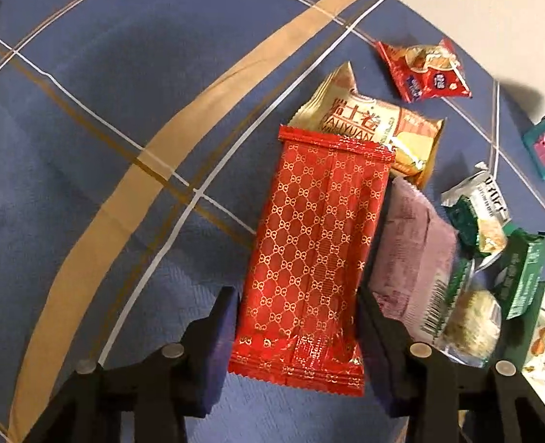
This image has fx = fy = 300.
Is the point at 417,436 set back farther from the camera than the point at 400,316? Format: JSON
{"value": false}
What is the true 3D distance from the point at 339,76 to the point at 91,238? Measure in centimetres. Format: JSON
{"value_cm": 17.9}
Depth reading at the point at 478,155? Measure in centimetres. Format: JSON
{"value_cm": 23.7}
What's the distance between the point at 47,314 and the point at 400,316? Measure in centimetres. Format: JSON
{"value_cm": 19.5}
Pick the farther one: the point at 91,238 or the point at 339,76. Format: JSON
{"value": "point at 339,76"}
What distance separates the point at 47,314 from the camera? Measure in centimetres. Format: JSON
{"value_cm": 12.7}
